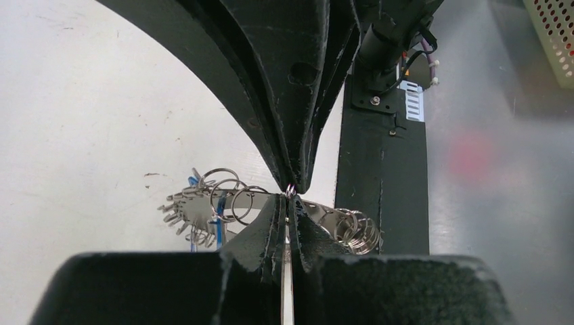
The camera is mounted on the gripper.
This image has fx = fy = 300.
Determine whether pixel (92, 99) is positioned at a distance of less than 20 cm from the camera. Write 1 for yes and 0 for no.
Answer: 0
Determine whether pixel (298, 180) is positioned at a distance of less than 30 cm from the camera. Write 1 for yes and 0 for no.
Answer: 1
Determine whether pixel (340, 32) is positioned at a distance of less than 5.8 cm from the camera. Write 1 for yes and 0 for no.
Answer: 0
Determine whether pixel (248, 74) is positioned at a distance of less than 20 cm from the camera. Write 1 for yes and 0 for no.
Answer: 1
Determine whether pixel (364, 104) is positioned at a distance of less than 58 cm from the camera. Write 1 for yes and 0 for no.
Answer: 1
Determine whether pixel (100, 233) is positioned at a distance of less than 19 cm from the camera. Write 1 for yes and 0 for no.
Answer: 0
